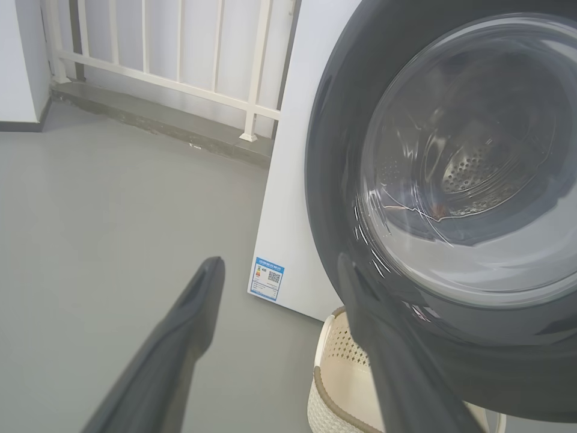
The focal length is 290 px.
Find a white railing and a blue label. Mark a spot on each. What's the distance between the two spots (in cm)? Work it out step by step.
White railing: at (180, 84), depth ≈ 123.1 cm
Blue label: at (268, 278), depth ≈ 63.8 cm
Offset in the image plane ≈ 79.9 cm
Depth offset = 123.1 − 63.8 = 59.3 cm
Straight-line distance = √(offset in the image plane² + depth offset²) = √(79.9² + 59.3²) = 99.5 cm
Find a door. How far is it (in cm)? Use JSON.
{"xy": [505, 162], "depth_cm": 43.4}
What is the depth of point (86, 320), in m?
0.547
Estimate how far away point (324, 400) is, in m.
0.389
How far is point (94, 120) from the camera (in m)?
1.329
